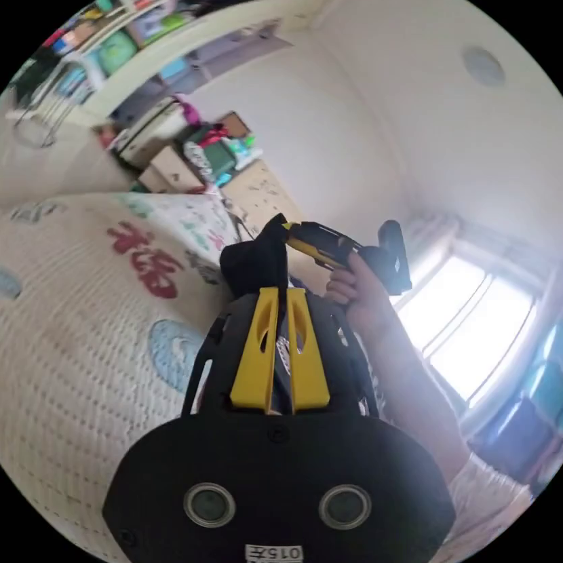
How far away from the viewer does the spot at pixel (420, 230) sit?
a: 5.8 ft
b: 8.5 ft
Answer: b
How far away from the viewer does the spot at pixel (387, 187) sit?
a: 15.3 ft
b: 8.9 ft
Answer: b
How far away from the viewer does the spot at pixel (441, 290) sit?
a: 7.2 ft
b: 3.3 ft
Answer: a
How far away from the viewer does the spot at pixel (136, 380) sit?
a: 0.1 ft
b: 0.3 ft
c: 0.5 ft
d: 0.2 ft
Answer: b
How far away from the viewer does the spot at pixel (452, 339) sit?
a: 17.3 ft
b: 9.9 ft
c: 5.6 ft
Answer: c
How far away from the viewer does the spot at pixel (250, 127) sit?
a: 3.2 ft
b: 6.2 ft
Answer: b
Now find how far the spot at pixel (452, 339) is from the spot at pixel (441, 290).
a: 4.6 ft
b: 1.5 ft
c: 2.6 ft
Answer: c
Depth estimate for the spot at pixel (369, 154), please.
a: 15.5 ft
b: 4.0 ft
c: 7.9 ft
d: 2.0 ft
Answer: c
